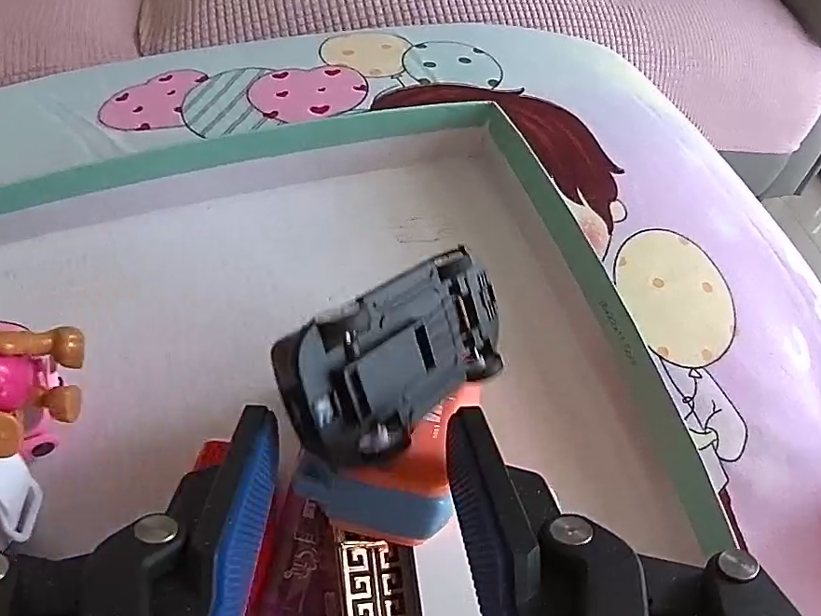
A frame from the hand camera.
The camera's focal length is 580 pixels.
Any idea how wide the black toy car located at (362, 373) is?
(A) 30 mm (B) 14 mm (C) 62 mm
(A)

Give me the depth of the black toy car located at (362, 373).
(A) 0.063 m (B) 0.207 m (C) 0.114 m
(C)

